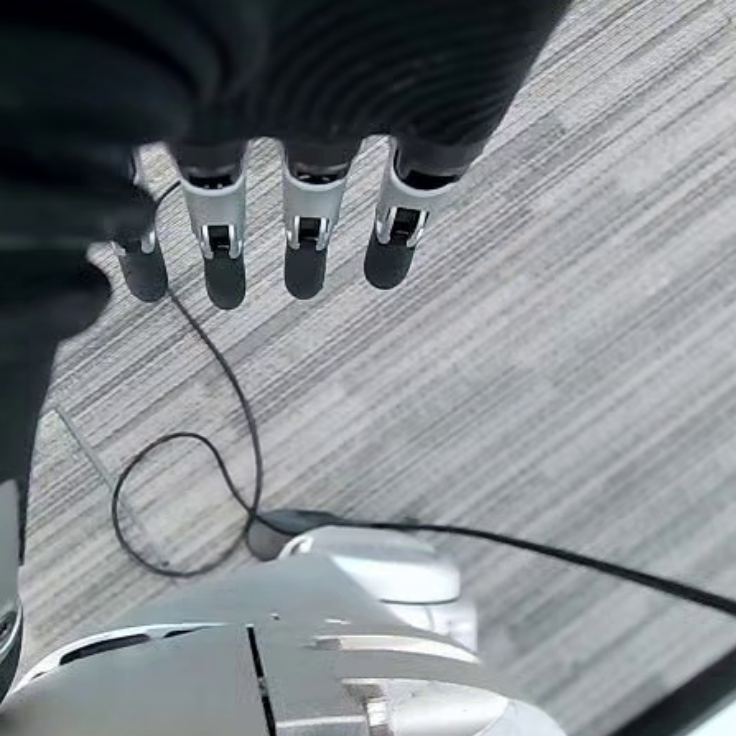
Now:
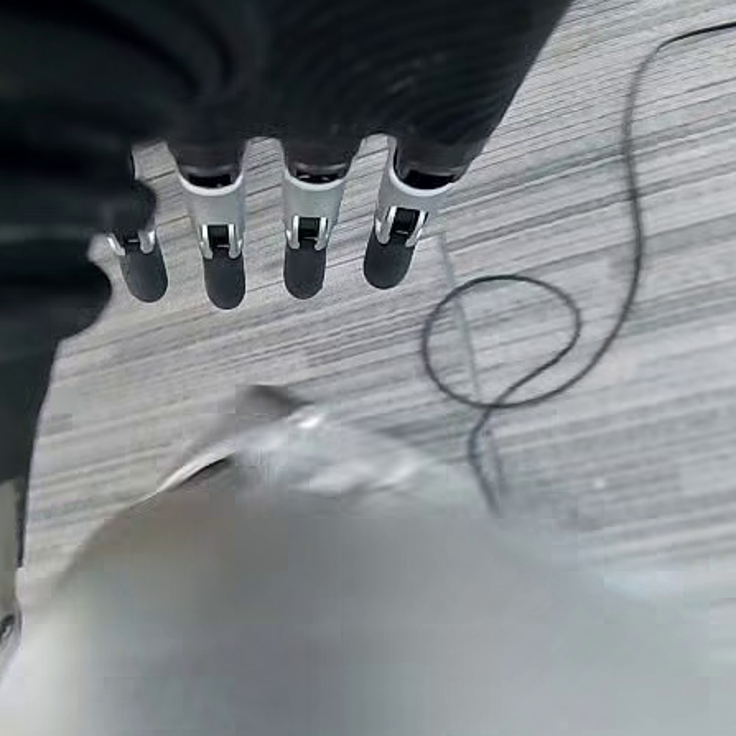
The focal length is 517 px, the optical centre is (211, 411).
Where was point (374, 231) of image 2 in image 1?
on the gripper
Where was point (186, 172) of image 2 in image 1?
on the gripper
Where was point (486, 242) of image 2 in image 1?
[105, 402]
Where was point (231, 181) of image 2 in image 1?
on the gripper
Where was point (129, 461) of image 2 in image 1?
out of view
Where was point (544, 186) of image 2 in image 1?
[129, 347]
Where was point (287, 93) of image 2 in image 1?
on the gripper
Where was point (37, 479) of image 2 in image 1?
out of view
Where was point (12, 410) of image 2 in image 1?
on the gripper
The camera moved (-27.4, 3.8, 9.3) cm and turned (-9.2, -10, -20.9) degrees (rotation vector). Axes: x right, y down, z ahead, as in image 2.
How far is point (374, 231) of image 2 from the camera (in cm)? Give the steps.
Same point in image 1: it moves with the camera, so can't triangulate
Estimated depth ≈ 15.7 cm
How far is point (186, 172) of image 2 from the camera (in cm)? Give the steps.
Same point in image 1: it moves with the camera, so can't triangulate
Estimated depth ≈ 13.1 cm
